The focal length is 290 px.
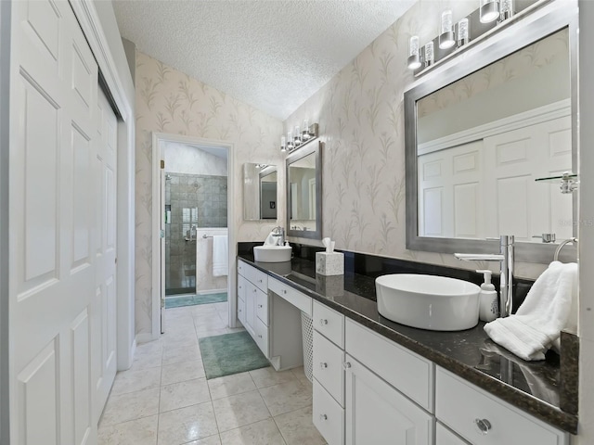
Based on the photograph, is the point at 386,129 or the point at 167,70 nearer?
the point at 386,129

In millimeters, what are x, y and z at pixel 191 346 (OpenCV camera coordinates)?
(-972, 1143, 2648)

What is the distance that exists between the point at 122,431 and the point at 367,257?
1714mm

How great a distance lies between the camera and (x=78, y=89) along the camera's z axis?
3.58 ft

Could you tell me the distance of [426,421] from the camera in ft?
2.65

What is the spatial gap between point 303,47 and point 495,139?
148cm

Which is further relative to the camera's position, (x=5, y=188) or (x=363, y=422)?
(x=363, y=422)

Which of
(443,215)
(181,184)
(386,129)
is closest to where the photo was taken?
(443,215)

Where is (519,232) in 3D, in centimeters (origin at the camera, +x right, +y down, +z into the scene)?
(84, 4, 109)

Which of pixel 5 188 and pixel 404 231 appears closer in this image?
pixel 5 188

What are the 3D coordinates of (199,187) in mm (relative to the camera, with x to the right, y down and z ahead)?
(-1624, -577, 4762)

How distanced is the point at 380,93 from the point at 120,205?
2018 mm

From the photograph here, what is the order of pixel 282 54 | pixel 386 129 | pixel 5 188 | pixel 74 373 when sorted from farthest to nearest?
pixel 282 54, pixel 386 129, pixel 74 373, pixel 5 188

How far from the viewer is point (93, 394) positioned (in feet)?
4.30

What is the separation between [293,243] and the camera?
2971 mm

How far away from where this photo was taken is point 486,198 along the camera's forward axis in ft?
3.94

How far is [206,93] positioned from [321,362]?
2.71m

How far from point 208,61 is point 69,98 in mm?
1815

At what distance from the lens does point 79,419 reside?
44.1 inches

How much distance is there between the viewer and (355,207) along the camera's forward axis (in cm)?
203

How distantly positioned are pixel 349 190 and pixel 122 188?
1727 mm

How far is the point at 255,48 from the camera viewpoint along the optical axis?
2.19 meters

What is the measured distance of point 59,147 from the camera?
2.98 ft
